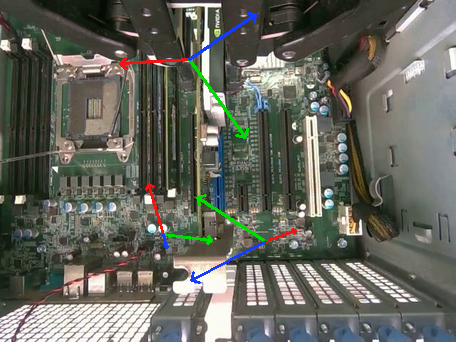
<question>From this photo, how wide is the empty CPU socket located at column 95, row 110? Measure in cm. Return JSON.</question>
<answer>{"answer_cm": 7.7}</answer>
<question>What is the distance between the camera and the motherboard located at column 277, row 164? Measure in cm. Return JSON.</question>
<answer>{"answer_cm": 25.1}</answer>
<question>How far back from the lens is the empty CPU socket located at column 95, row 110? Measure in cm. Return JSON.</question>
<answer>{"answer_cm": 26.2}</answer>
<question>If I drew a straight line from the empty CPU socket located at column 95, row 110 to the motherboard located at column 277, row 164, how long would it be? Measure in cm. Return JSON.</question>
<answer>{"answer_cm": 17.6}</answer>
